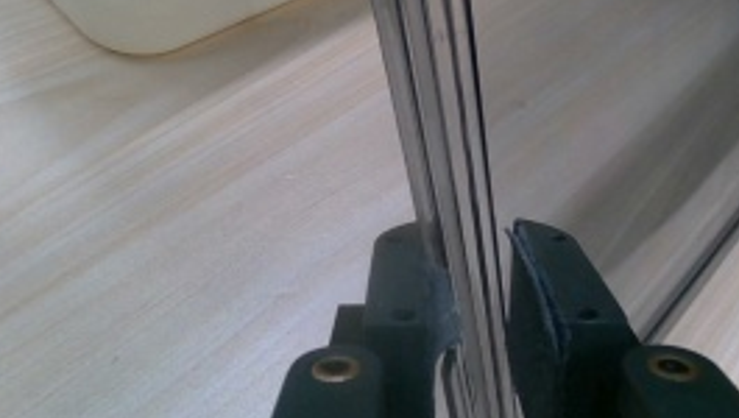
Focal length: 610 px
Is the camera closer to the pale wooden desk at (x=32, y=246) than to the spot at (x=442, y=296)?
no
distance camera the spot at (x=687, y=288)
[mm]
About 209 mm from the camera.
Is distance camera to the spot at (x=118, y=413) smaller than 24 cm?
yes
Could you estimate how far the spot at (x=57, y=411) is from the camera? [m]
Depth: 0.16 m.
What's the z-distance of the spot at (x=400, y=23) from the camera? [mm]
The camera is 76 mm from the spot at (x=400, y=23).
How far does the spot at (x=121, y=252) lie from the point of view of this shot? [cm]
It's about 19 cm away.
